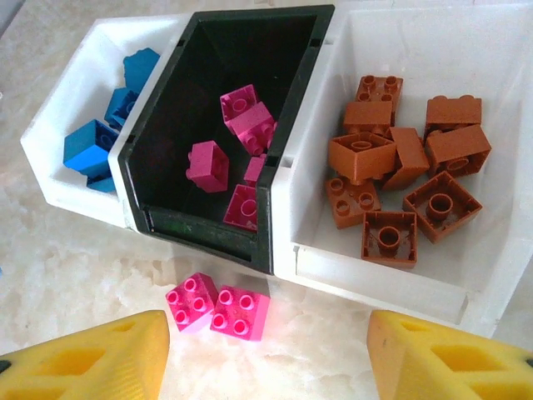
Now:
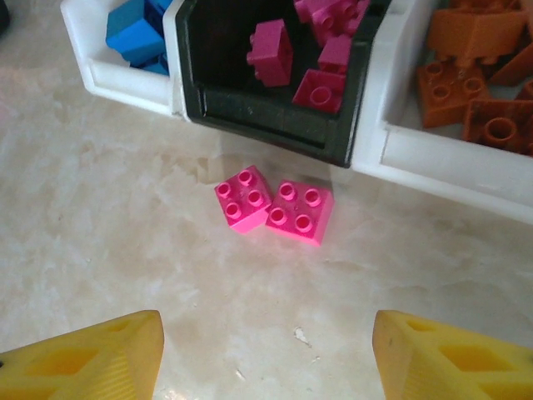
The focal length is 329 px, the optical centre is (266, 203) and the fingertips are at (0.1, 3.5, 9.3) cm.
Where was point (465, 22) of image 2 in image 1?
[349, 154]
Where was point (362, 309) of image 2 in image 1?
[298, 398]
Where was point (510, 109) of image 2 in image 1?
[395, 218]
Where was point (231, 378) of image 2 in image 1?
out of view
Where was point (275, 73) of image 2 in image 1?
[212, 184]
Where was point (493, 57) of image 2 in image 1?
[378, 175]
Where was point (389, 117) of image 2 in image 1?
[299, 236]
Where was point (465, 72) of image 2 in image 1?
[359, 188]
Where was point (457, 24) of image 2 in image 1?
[344, 154]
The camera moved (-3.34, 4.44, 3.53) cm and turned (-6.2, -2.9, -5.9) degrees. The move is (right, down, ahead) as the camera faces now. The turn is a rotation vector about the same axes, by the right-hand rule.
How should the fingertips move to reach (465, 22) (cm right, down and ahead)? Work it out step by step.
Match in image 1: (349, 154)
Lens distortion: small
Corrected for the turn = (349, 154) rotated by (6.2, 2.9, 5.9) degrees = (376, 126)
Disparity in y = 126 − 22 = 104 px
Pixels from centre = 126 − 203 = -77 px
Depth = (focal length × move down − pixels from centre × move ahead) / disparity = (329 × 4.44 − (-77) × 3.53) / 104 = (1460.76 − (-271.81)) / 104 = 1732.57 / 104 = 16.7 cm
Right of the camera ≈ 10.3 cm
Down from the camera ≈ -9.4 cm
Offset = (right, down, depth) − fingertips = (10.3, -9.4, 16.7) − (0.1, 3.5, 9.3) = (10.2, -12.9, 7.4) cm
Would the fingertips close on that exact spot? no
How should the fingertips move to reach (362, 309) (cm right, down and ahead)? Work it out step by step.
Match in image 1: (298, 398)
Lens distortion: small
Corrected for the turn = (298, 398) rotated by (6.2, 2.9, 5.9) degrees = (295, 356)
Disparity in x = 295 − 362 = -67 px
Pixels from centre = 295 − 266 = 29 px
Depth = (focal length × move right − pixels from centre × move ahead) / disparity = (329 × (-3.34) − 29 × 3.53) / (-67) = (-1098.86 − 102.37) / (-67) = -1201.23 / (-67) = 17.9 cm
Right of the camera = (x − centre x) × depth / focal length = (362 − 266) × 17.9 / 329 = 5.2 cm
Down from the camera = (y − centre y) × depth / focal length = (309 − 203) × 17.9 / 329 = 5.8 cm
Offset = (right, down, depth) − fingertips = (5.2, 5.8, 17.9) − (0.1, 3.5, 9.3) = (5.1, 2.3, 8.6) cm
Would the fingertips close on that exact spot? no
